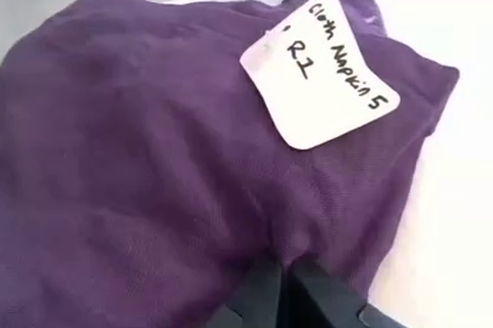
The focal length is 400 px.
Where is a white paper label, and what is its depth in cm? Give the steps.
Pixel: (321, 68)
Endpoints: (266, 107), (359, 49)
Span in pixels = √((359 − 266)² + (107 − 49)²) = 110 px
Actual span ≈ 3.5 cm
Distance = focal length × actual span ÷ span in pixels = 400 × 3.5 ÷ 110 = 12.7 cm
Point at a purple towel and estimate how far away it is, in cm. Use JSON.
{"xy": [273, 247], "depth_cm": 10.8}
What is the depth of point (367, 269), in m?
0.109
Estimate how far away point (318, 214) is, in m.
0.108
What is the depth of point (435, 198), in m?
0.124
